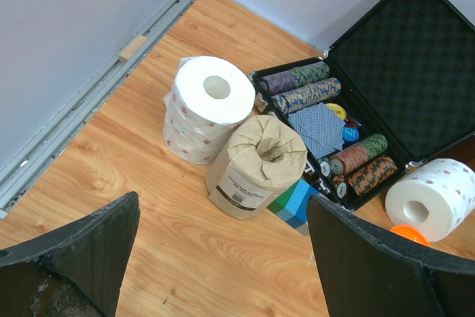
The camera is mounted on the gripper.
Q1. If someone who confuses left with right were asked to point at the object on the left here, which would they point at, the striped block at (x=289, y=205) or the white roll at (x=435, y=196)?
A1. the white roll

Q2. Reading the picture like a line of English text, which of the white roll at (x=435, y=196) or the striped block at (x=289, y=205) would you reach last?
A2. the white roll

